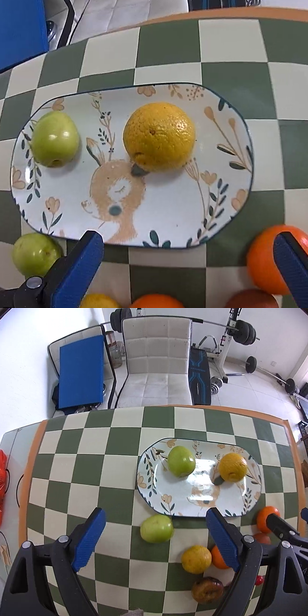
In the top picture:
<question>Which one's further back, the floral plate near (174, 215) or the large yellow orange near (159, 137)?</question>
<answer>the floral plate</answer>
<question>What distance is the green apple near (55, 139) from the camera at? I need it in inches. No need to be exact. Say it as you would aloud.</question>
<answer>eight inches</answer>
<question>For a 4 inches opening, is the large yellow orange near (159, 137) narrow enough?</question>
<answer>yes</answer>
